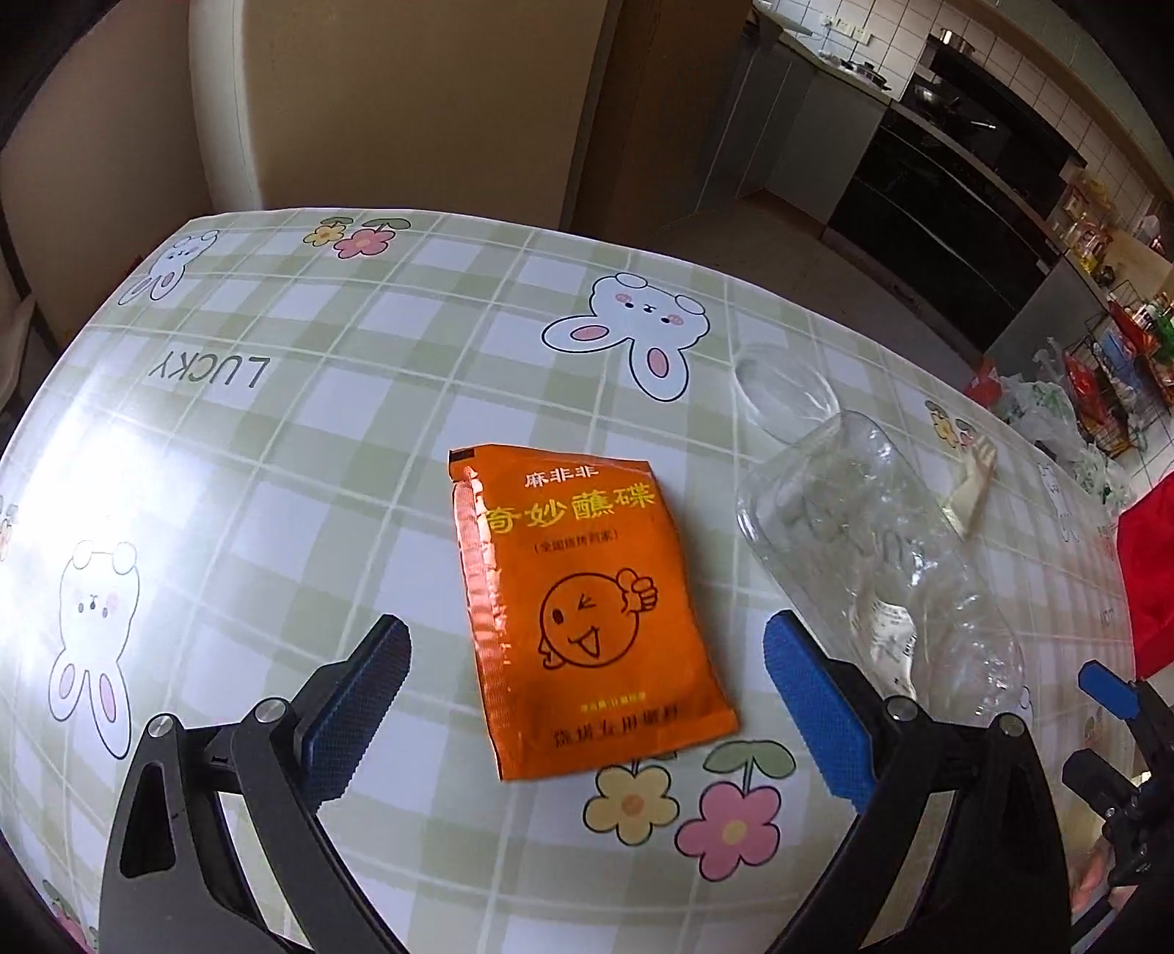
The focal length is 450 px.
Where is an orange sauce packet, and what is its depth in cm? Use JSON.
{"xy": [588, 617], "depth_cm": 13.7}
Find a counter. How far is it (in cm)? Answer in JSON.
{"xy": [294, 456], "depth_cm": 15.5}
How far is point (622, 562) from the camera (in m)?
0.15
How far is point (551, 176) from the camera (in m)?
0.56
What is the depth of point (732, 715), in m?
0.13
